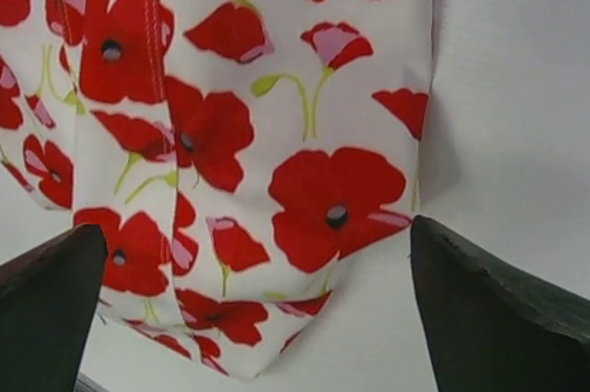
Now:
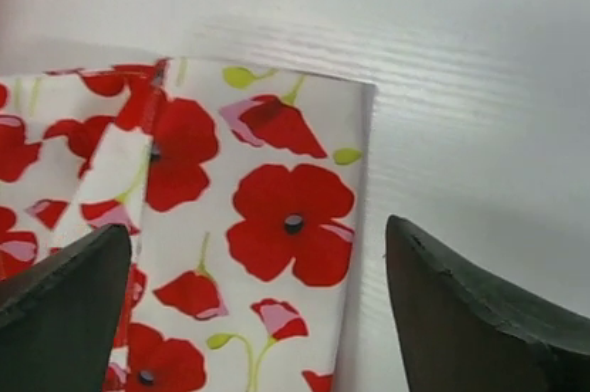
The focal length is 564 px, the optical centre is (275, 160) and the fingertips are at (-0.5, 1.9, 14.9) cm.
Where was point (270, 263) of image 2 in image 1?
out of view
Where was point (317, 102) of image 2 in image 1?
out of view
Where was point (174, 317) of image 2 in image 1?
[212, 65]
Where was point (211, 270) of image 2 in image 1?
out of view
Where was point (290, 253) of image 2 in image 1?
out of view
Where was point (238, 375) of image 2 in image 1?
[291, 122]
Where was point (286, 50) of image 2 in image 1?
out of view
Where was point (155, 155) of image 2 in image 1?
out of view
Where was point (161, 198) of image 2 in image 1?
out of view
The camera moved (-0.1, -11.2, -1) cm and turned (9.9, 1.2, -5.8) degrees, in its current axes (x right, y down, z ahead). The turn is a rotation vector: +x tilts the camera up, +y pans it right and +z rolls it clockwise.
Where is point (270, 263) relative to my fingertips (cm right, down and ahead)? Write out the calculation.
Same point in image 1: out of view, so can't triangulate
Estimated depth ≈ 26.5 cm
Right of the camera = (x - centre x) * depth / focal length = (270 - 275) * 26.5 / 564 = -0.2 cm
Down from the camera = (y - centre y) * depth / focal length = (263 - 160) * 26.5 / 564 = 4.8 cm
From the fingertips = (right, down, depth) - fingertips = (-0.2, 4.8, 26.5) - (-0.5, 1.9, 14.9) = (0.3, 2.9, 11.6) cm
Between the fingers? no
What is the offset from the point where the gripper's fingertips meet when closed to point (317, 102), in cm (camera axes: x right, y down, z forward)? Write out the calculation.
Same point in image 1: out of view, so can't triangulate
Estimated depth ≈ 24.7 cm
Right of the camera = (x - centre x) * depth / focal length = (317 - 275) * 24.7 / 564 = 1.8 cm
Down from the camera = (y - centre y) * depth / focal length = (102 - 160) * 24.7 / 564 = -2.5 cm
From the fingertips = (right, down, depth) - fingertips = (1.8, -2.5, 24.7) - (-0.5, 1.9, 14.9) = (2.3, -4.4, 9.8) cm
Between the fingers? no
